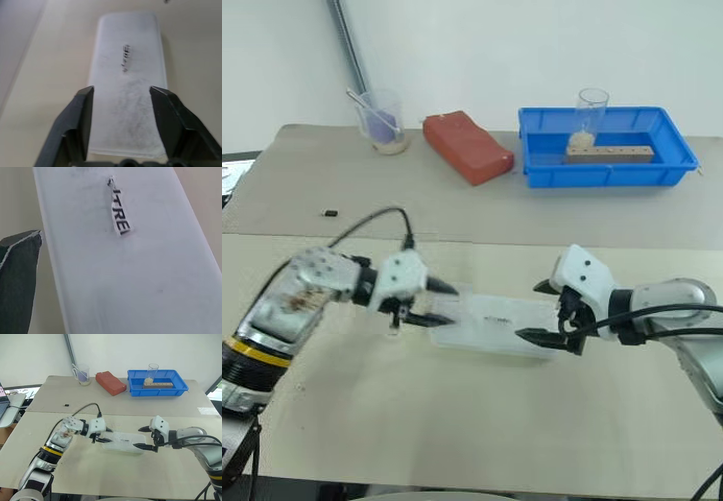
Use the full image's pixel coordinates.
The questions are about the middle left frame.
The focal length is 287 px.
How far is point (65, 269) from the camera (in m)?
0.174
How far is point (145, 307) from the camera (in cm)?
16.4
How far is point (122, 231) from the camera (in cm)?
18.6
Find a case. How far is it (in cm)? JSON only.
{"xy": [131, 274], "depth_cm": 17.3}
